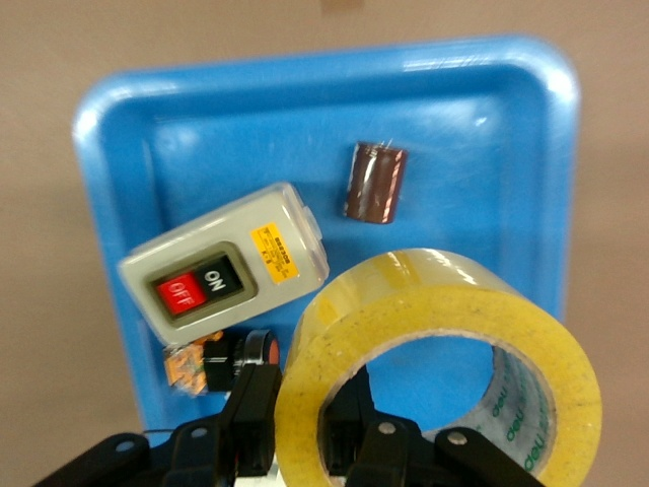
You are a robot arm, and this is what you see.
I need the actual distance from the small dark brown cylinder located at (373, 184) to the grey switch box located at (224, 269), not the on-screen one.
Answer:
Just about 9.1 cm.
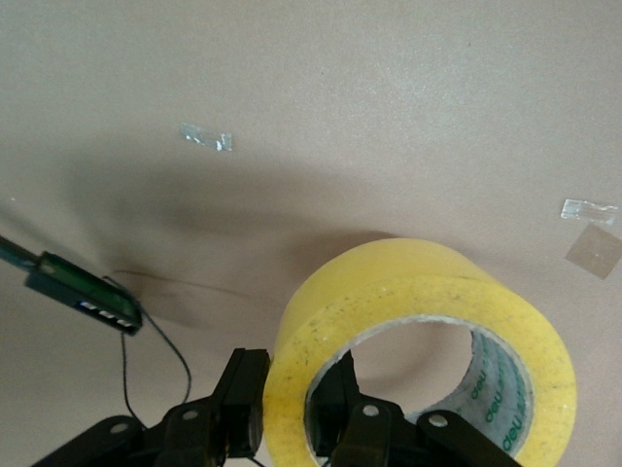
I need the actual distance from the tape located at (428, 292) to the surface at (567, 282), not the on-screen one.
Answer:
Just about 16.2 cm.
